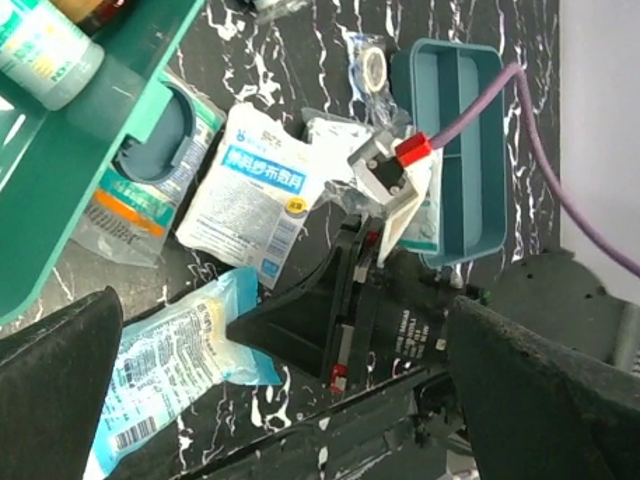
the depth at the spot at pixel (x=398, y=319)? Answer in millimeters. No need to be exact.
329 mm.

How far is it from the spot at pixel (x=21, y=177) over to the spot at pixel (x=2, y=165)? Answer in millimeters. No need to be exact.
22 mm.

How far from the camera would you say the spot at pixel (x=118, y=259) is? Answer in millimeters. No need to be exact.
339 mm.

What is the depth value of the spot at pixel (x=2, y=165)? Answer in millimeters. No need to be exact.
292 mm.

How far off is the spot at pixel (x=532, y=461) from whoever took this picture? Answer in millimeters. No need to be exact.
98 mm.

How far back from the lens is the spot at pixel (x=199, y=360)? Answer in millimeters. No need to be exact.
371 mm.

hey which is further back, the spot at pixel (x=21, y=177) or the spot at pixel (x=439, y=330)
The spot at pixel (x=439, y=330).

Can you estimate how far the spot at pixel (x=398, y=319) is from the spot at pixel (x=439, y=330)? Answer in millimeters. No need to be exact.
24 mm.

